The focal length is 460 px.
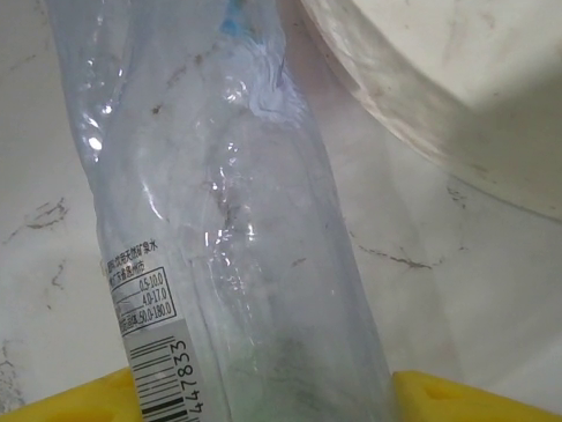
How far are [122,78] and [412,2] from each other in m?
0.053

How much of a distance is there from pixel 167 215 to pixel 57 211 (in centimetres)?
8.2

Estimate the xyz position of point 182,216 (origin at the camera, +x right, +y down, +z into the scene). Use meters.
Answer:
(-0.016, 0.001, 0.075)

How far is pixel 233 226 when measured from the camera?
0.253 ft

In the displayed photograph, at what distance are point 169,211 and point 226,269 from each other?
1.4cm

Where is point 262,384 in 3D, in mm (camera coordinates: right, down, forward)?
(-3, 27, 71)

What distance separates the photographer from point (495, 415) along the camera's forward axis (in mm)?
69

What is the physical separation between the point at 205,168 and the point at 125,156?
0.014 meters

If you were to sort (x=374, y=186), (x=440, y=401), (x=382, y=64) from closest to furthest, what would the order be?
(x=440, y=401), (x=382, y=64), (x=374, y=186)

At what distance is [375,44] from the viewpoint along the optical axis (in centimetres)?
9.5

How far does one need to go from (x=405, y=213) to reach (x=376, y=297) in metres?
0.024

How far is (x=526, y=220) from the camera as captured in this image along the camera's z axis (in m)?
0.118

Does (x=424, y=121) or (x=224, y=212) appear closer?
(x=224, y=212)

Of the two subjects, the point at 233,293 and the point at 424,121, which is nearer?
the point at 233,293

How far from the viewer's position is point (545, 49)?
0.064m

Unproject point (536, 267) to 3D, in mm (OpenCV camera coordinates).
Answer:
(65, 14, 114)

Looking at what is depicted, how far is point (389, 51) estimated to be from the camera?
92 mm

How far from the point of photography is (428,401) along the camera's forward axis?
0.073 metres

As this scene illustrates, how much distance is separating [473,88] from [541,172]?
29 mm

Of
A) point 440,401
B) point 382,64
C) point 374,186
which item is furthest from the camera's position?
point 374,186

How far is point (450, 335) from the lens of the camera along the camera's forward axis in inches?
4.44

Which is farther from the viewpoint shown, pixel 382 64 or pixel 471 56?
pixel 382 64

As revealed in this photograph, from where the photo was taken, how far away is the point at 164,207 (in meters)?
0.075
